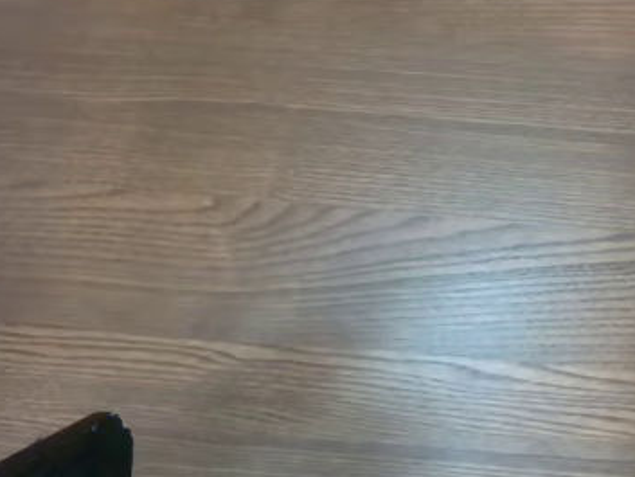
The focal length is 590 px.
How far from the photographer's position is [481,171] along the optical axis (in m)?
0.508

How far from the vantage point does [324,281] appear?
1.642 feet

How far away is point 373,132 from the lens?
526 mm

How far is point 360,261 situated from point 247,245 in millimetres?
97

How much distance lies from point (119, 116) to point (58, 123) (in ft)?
0.173

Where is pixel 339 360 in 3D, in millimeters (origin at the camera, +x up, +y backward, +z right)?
(-101, -484, 19)

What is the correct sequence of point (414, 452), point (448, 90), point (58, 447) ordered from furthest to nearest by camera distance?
point (448, 90) > point (414, 452) > point (58, 447)

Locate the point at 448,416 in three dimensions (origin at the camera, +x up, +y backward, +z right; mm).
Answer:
(-145, -465, 107)

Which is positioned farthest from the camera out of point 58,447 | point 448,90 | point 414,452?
point 448,90

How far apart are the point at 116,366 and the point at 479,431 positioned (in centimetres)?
29.9

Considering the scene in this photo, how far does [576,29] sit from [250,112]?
0.319 meters

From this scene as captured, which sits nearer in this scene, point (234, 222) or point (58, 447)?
point (58, 447)

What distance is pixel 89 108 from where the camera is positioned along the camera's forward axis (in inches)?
21.91

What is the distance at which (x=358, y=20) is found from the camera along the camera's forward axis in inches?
21.76

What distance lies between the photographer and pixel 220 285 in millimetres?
508

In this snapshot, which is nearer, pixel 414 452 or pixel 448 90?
pixel 414 452

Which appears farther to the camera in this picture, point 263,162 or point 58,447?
point 263,162

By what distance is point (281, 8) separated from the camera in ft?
1.846

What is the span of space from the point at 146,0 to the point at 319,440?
1.404 ft

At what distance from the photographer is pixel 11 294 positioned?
1.720ft

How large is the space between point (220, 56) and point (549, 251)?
13.64 inches

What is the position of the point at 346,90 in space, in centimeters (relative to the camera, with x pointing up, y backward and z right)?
(13.5, -53.8, 2.8)

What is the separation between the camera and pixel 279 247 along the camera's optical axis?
511mm
